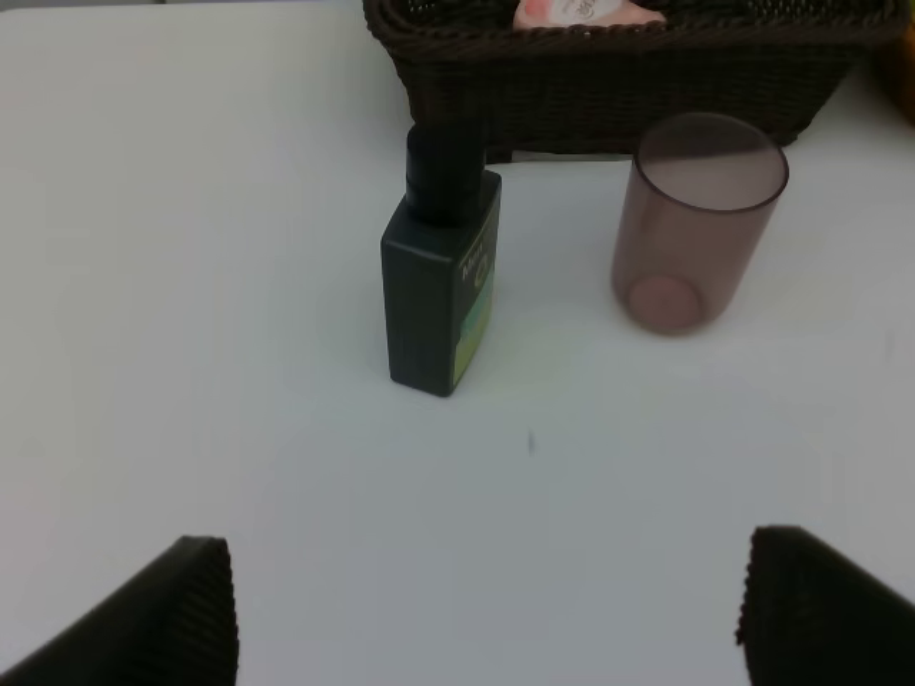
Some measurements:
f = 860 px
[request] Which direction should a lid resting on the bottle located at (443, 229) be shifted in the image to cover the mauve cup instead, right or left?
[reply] right
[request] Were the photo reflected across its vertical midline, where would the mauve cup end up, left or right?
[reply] left
